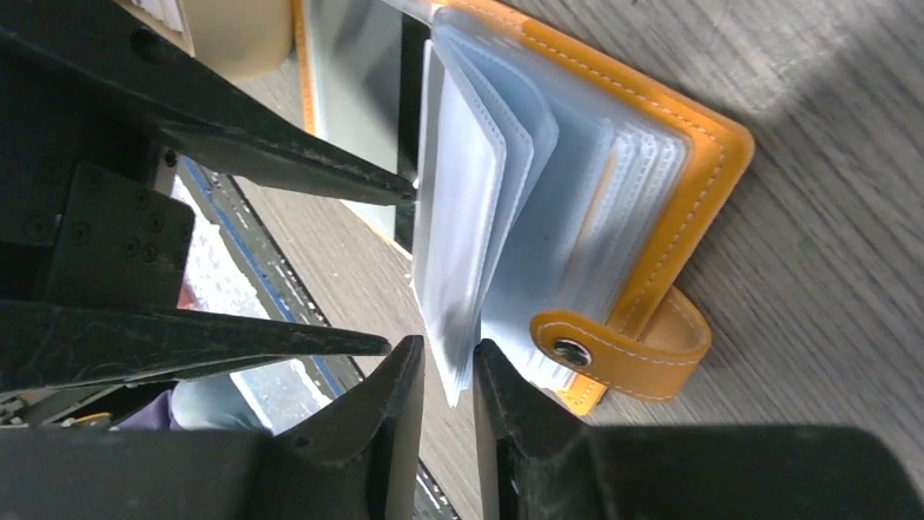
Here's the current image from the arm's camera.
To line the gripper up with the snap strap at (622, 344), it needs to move 1.6 inches right.
